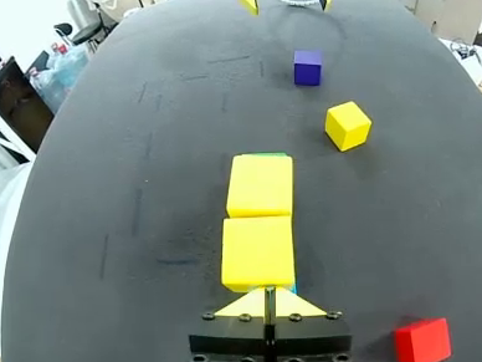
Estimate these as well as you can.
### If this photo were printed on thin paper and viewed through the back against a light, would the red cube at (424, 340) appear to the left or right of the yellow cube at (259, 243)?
left

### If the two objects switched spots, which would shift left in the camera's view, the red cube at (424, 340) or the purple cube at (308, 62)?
the red cube

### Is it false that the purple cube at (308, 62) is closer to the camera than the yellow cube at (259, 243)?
yes

